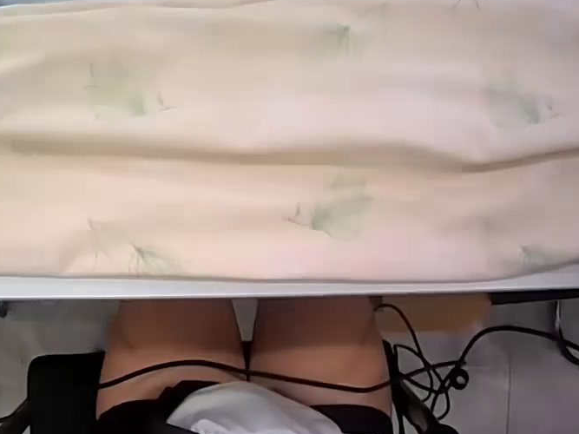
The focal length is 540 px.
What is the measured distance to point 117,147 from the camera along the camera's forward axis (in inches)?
13.71

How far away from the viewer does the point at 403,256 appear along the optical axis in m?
0.379

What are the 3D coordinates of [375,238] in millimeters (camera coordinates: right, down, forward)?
(61, 14, 375)

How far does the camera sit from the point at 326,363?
0.559m

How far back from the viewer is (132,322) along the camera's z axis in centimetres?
52.8

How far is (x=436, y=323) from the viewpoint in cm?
105.8

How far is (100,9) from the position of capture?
330mm

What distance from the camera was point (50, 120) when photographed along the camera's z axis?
1.107 feet

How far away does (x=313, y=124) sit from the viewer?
0.371 metres

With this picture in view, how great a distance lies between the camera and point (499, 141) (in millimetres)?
367

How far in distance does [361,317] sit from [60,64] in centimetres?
40.8

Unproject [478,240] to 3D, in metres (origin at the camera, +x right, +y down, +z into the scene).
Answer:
(0.142, 0.014, 0.381)

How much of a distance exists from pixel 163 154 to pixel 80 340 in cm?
78.2

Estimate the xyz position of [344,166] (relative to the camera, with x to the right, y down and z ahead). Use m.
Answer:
(0.039, -0.035, 0.374)
